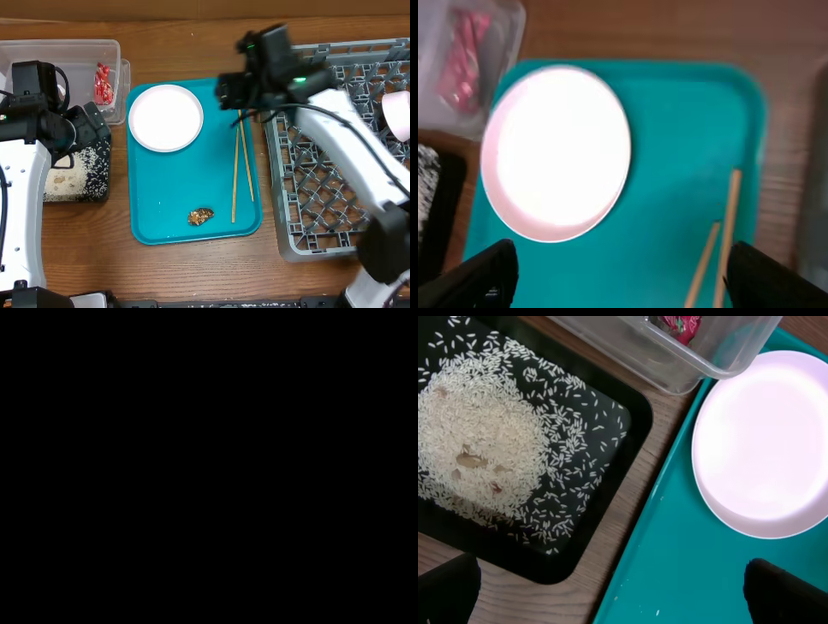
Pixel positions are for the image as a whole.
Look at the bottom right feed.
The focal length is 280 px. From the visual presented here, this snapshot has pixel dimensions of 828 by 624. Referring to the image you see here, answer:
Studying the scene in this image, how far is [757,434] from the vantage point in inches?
11.55

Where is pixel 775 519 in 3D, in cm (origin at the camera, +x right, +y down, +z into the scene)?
(16.6, 5.3, 30.5)

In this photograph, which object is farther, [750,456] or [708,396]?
[750,456]

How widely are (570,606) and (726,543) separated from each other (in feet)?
0.594

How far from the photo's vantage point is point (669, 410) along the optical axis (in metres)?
0.282

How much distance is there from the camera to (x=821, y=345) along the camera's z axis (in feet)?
0.990

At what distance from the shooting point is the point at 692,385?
0.900ft

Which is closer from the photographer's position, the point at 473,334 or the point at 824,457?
the point at 473,334

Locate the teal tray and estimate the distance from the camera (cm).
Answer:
(682, 564), 30.1 cm

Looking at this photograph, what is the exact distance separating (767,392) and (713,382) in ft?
0.201

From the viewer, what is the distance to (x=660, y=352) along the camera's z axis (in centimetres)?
26.2

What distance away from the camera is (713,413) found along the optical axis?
0.911ft

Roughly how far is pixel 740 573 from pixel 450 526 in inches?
12.05

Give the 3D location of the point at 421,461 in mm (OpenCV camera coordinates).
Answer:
(-183, -8, 244)

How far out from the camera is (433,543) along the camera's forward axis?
0.257 meters

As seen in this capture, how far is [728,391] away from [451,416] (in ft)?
0.860

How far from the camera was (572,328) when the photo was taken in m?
0.251

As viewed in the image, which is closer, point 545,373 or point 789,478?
point 545,373
